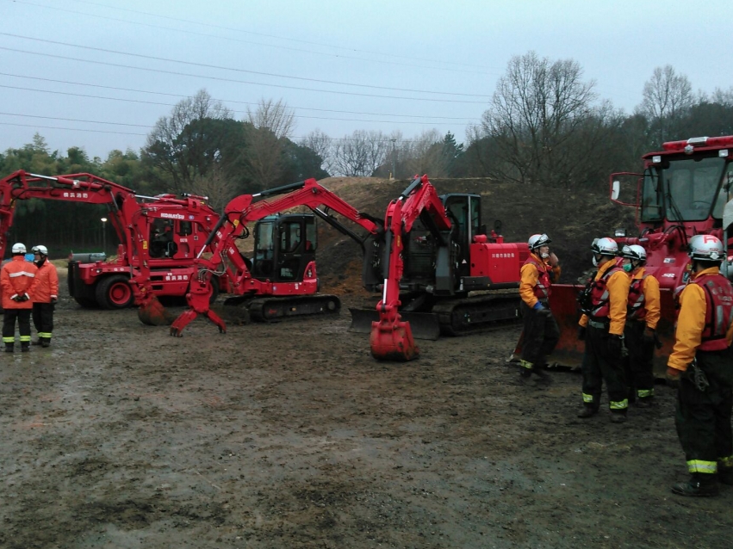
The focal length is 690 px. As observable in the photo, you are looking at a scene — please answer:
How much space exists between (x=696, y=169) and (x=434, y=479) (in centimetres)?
735

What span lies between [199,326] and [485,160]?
27.1m

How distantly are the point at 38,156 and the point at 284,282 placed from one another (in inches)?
1349

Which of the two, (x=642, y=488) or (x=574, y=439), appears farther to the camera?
(x=574, y=439)

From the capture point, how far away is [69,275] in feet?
61.6

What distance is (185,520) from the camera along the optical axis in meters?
4.62

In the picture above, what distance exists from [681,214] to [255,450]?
751cm

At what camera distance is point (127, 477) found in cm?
546

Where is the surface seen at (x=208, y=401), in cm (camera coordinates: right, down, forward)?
(-187, 150, 805)

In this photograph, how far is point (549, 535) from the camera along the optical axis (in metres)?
4.43

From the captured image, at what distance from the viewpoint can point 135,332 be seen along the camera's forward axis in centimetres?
1384

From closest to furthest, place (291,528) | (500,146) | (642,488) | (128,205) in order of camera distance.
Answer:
(291,528) → (642,488) → (128,205) → (500,146)

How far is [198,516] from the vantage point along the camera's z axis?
4675mm

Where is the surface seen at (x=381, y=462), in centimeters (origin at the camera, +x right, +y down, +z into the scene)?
(12, 160, 585)

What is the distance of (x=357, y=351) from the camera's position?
11.5 m

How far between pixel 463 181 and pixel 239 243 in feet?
33.4

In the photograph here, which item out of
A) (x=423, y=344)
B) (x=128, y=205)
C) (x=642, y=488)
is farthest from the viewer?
(x=128, y=205)

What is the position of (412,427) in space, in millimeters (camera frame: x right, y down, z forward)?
(461, 1550, 6974)

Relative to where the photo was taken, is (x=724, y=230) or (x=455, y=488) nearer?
(x=455, y=488)

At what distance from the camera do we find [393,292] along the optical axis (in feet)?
34.1

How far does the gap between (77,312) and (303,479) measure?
1373 cm

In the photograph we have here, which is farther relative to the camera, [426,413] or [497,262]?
[497,262]

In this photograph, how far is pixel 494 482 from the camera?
17.7 ft
